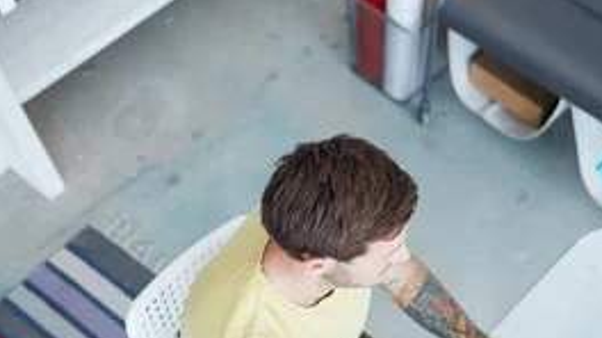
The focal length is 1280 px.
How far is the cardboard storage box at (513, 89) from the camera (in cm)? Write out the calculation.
Opposite edges: (468, 66), (550, 116)
Physical size ≈ 25.1 cm
Size in pixels = √((550 − 468)² + (116 − 66)²) = 96 px
Depth = focal length × physical size / size in pixels = 1280 × 25.1 / 96 = 334.7 cm
